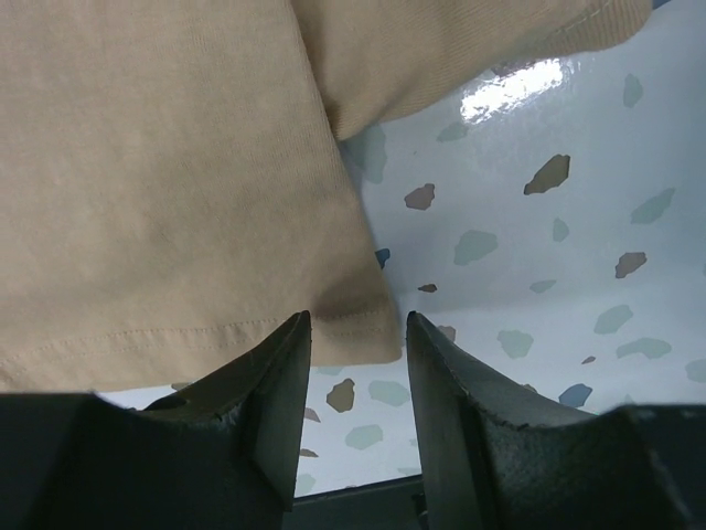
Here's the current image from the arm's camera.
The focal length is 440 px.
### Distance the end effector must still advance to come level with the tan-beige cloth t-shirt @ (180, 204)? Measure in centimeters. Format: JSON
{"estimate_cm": 1.4}

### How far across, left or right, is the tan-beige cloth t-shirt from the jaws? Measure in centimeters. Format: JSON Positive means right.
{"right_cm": -5.2}

